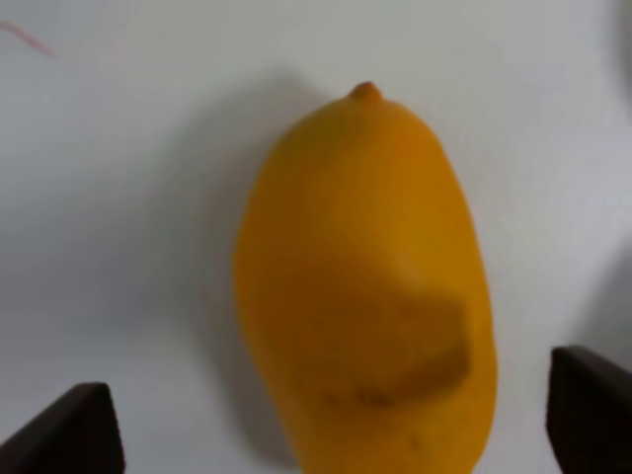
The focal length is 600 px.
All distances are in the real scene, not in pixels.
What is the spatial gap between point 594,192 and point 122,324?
0.457 feet

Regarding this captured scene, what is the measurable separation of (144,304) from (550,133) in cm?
12.4

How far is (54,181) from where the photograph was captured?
0.166 meters

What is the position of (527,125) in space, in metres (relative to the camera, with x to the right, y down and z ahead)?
(0.058, -0.029, 0.164)

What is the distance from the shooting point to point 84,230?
0.168 metres

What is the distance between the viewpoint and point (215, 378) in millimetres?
181

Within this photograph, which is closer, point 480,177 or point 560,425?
point 560,425

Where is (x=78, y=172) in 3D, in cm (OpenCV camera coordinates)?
(-6.5, -1.7, 16.5)

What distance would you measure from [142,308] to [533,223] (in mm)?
114

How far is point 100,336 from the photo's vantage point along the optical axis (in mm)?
175

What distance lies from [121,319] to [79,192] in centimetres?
3.8

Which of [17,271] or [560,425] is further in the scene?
[17,271]

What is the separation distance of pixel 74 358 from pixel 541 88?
0.496 ft

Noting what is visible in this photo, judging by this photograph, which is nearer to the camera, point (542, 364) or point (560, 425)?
point (560, 425)

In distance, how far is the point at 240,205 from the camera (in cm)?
17.1

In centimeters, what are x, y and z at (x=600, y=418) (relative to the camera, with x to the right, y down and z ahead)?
(4.5, 2.9, 9.5)

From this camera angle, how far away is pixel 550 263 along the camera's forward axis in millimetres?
171

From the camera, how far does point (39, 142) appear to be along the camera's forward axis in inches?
6.45

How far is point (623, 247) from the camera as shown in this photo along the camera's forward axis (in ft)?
0.562

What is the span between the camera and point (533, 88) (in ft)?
0.530

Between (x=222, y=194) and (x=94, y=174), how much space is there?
35mm
